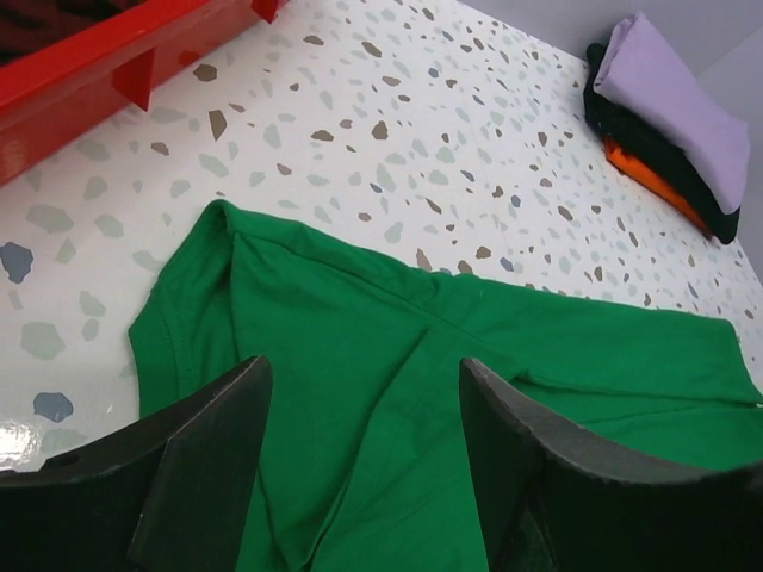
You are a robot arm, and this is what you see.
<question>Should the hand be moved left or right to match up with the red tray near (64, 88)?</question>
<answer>left</answer>
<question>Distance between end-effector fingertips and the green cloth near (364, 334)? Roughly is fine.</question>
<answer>approx. 0.14 metres</answer>
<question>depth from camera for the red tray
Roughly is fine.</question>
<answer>approx. 0.19 metres</answer>
